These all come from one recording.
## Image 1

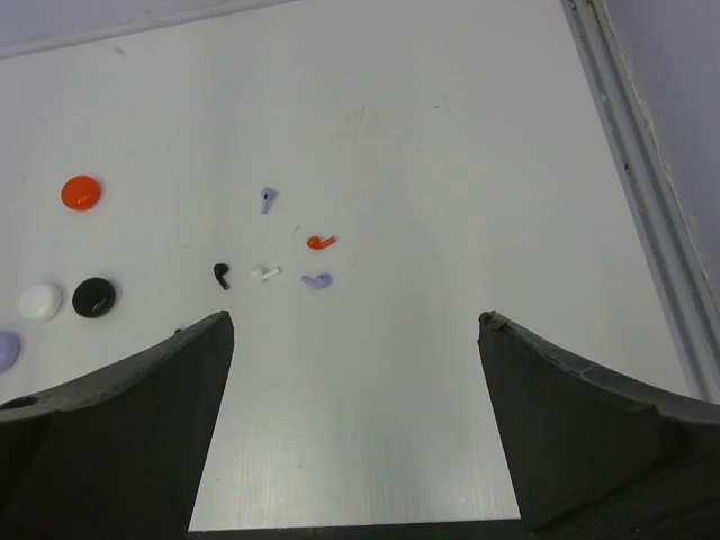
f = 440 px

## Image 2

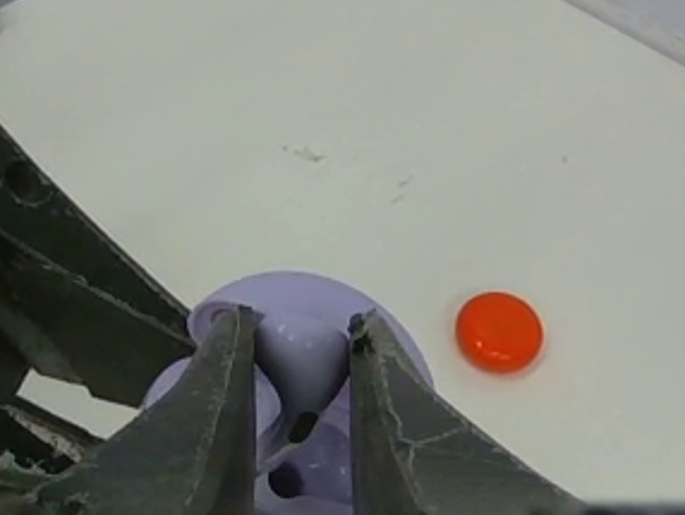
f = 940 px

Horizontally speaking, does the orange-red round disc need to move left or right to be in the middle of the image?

left

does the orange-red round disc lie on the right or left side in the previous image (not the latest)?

left

